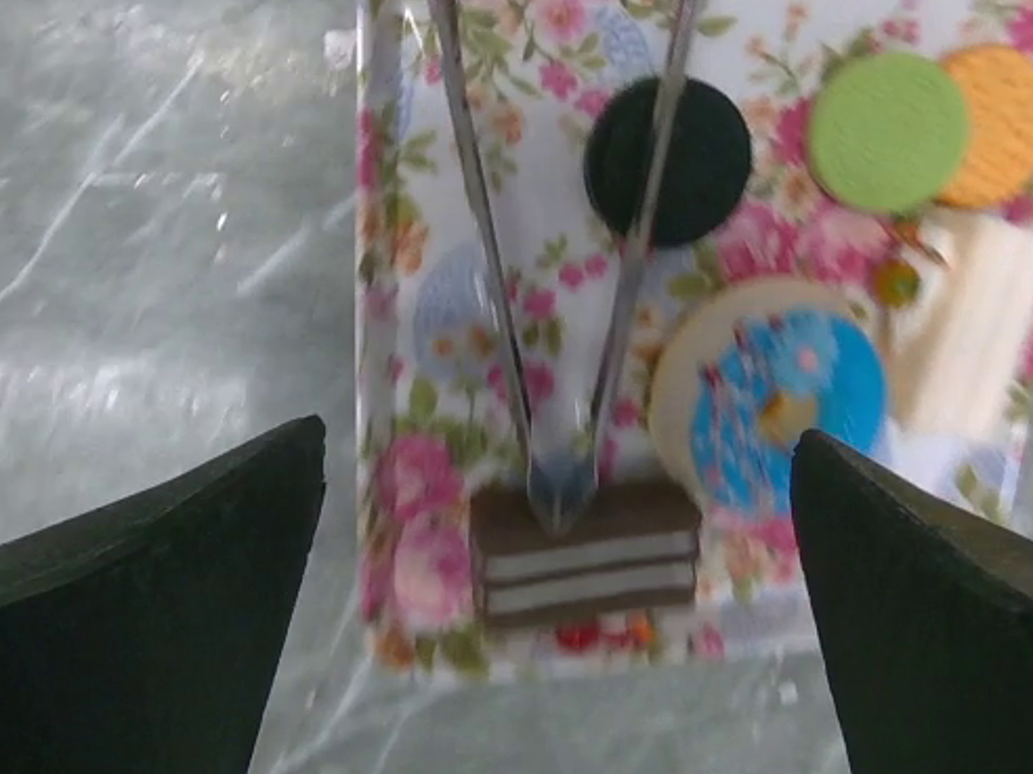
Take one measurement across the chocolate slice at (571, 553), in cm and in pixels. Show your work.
True span ≈ 6.5 cm
Edges: (473, 559), (698, 546)
Span in the image = √((698 − 473)² + (559 − 546)²) = 225 px
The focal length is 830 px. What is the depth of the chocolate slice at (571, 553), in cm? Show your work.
Depth = focal length × true span ÷ span in the image = 830 × 6.5 ÷ 225 = 24.0 cm
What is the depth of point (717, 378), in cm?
21.8
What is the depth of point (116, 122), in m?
0.198
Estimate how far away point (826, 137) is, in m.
0.232
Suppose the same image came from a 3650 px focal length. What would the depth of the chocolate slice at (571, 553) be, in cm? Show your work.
Depth = focal length × true span ÷ span in the image = 3650 × 6.5 ÷ 225 = 105.4 cm
